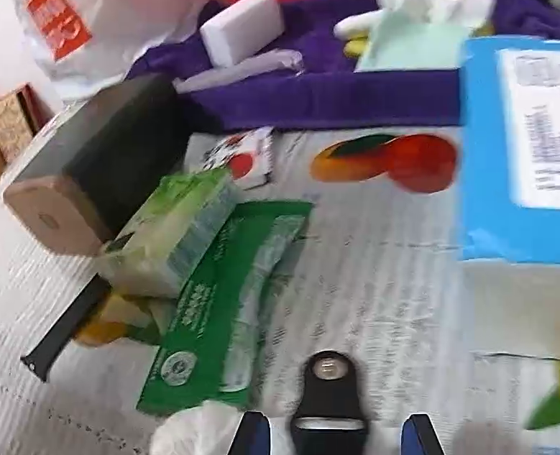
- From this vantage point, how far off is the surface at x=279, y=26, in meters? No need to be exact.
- 0.42m
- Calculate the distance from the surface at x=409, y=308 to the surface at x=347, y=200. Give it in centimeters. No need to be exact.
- 8cm
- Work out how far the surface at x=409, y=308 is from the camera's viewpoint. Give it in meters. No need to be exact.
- 0.17m
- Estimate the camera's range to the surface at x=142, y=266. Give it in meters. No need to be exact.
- 0.20m
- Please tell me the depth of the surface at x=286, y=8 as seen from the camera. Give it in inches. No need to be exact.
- 17in
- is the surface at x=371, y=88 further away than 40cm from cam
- no
